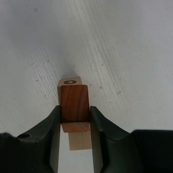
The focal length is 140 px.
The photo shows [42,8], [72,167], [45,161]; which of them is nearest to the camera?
[45,161]

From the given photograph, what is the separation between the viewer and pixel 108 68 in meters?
0.202

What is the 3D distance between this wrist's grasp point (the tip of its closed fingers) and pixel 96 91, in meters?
0.067

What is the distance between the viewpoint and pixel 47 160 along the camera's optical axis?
6.3 centimetres

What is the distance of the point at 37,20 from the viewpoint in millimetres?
176

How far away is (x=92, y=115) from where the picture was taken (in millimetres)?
111

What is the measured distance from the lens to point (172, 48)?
0.205 meters

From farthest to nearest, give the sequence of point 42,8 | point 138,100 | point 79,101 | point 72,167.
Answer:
1. point 72,167
2. point 138,100
3. point 42,8
4. point 79,101

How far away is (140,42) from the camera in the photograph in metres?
0.197

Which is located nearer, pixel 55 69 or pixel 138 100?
pixel 55 69

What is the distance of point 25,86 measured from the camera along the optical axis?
0.196 metres

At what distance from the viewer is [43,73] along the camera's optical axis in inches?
7.64

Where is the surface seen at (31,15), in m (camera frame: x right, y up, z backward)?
(-0.068, 0.089, -0.174)

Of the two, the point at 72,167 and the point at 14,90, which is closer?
the point at 14,90

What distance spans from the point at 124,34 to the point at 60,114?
14.1cm

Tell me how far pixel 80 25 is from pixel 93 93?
0.095 metres

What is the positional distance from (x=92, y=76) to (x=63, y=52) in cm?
5.2

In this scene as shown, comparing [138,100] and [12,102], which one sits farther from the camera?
[138,100]

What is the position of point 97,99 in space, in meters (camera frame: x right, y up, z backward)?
(0.016, -0.020, -0.213)

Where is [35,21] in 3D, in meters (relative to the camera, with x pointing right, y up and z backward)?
(-0.065, 0.082, -0.176)

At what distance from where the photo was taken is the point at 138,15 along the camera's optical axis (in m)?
0.188

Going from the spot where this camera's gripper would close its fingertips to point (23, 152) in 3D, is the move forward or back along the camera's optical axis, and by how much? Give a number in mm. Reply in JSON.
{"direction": "back", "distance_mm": 106}

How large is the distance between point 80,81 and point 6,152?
5.84 inches

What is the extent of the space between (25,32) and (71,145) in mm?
155

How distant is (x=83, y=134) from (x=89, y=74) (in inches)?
3.23

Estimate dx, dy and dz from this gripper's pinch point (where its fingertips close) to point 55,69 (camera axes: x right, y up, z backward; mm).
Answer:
(-33, 43, -46)

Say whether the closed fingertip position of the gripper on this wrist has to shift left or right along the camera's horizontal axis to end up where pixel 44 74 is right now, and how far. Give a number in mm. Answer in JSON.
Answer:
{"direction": "left", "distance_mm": 48}
